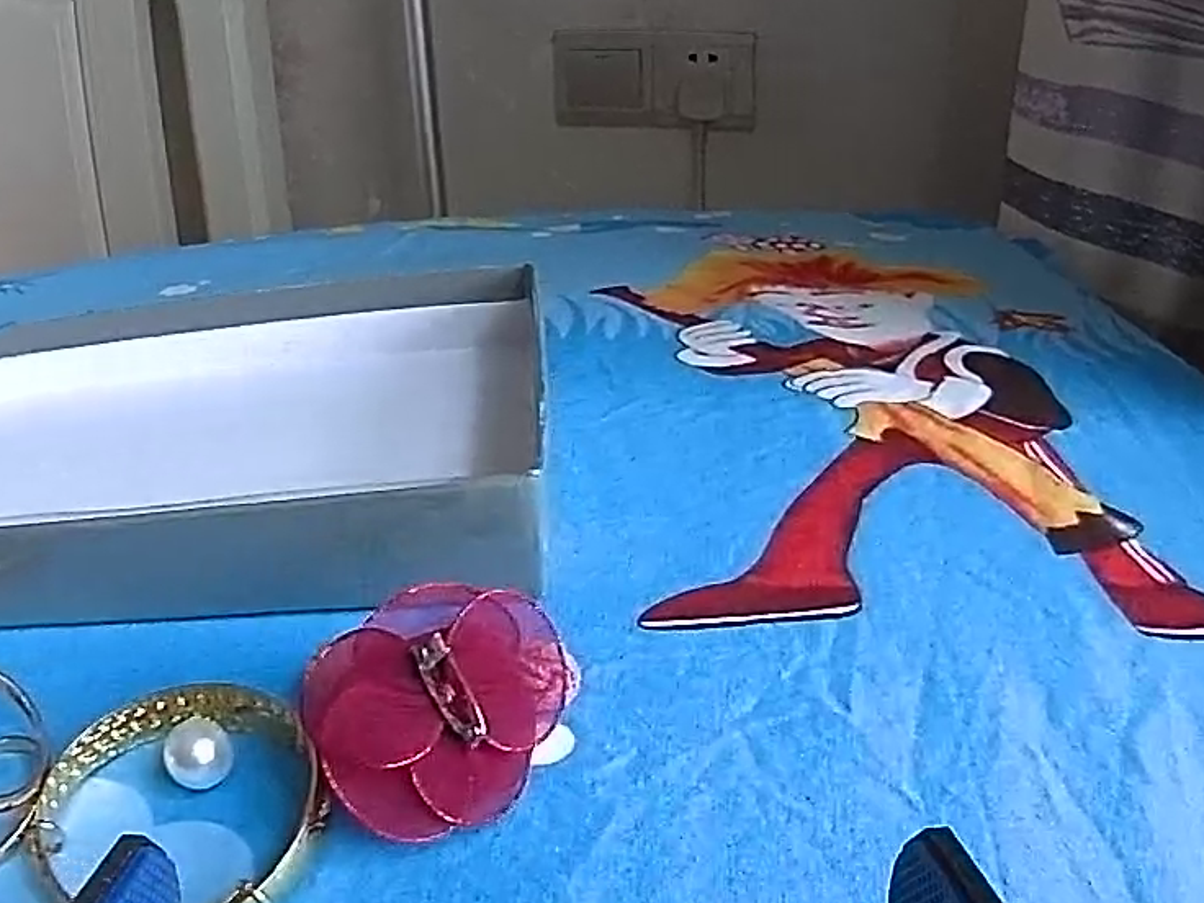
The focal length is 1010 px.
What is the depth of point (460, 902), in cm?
16.5
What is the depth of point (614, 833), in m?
0.176
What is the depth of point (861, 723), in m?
0.194
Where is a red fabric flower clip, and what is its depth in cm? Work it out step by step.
Position in the image: (432, 704)
Edge pixels: (331, 786), (555, 629)
Size in pixels = √((555 - 331)² + (786 - 629)²) = 274 px
Real size ≈ 5.0 cm
Distance = focal length · real size / size in pixels = 1010 · 5.0 / 274 = 18.4 cm
